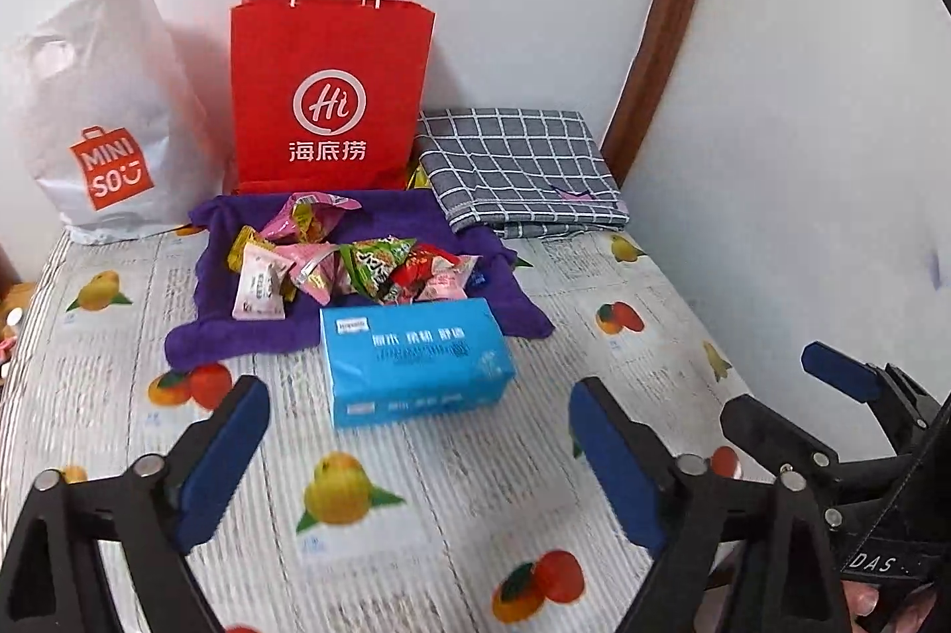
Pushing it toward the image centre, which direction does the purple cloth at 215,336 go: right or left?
Right.
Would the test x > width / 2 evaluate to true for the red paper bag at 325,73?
No.
